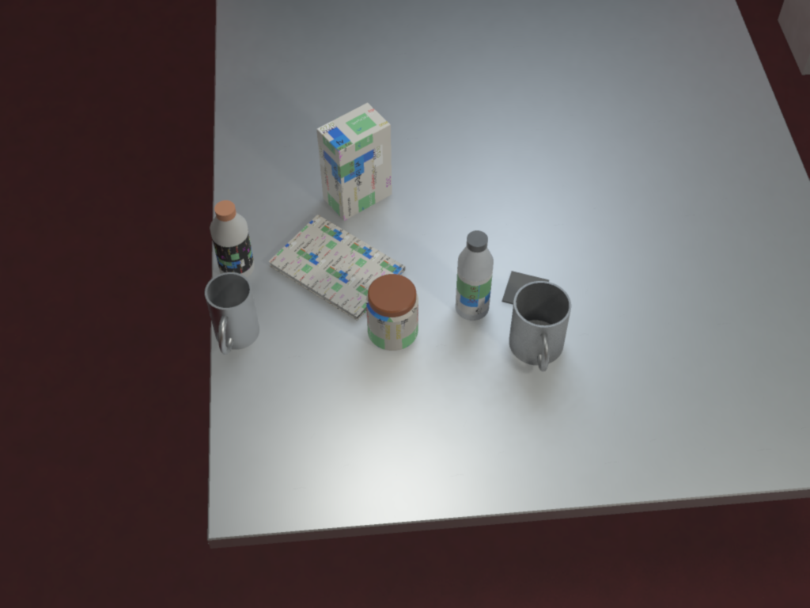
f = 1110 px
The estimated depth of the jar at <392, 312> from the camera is 1.56 meters.
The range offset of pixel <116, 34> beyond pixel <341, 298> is 1.78 meters.
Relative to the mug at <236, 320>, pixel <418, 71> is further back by 0.41 meters.
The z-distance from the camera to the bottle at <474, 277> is 1.59 meters.
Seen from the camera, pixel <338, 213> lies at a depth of 1.79 meters.
